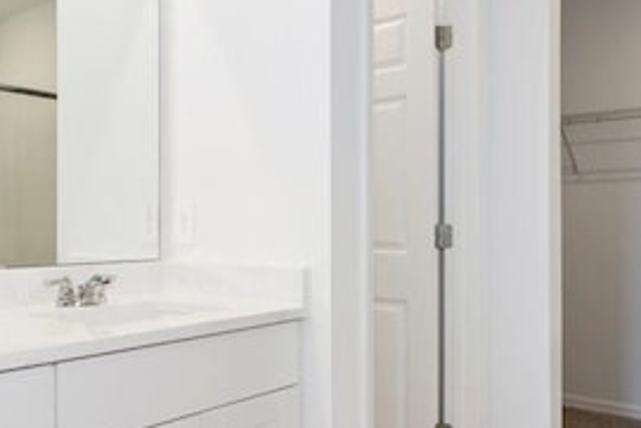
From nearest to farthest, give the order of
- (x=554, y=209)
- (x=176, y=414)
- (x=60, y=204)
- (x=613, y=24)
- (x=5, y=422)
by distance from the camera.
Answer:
(x=5, y=422) → (x=176, y=414) → (x=60, y=204) → (x=554, y=209) → (x=613, y=24)

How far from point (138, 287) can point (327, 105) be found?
0.79 metres

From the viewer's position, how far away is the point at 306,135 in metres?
1.86

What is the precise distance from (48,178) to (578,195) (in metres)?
3.46

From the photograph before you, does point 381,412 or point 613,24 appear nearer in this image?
point 381,412

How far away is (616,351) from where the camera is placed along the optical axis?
14.2ft

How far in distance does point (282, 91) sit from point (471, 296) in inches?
45.3

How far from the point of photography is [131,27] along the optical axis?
2.12m

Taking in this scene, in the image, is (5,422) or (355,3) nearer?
(5,422)

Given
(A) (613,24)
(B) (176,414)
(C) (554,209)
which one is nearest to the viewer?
(B) (176,414)

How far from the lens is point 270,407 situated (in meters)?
1.75

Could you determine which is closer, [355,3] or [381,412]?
[355,3]

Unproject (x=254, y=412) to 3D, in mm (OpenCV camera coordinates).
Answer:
(-171, 491, 1696)

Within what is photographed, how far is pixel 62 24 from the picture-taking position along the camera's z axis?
194cm

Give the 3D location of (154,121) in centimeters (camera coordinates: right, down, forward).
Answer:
(-54, -29, 216)

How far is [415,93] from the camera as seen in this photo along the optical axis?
2.72m

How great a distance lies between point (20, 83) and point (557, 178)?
72.6 inches

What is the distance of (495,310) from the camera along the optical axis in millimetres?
2656

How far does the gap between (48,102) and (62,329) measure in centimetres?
76

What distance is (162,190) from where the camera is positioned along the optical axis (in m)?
2.17

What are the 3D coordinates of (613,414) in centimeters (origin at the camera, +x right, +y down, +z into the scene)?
(166, 117, 431)

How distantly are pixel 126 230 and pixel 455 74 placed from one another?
4.44 feet

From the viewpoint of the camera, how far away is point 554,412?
2570 millimetres
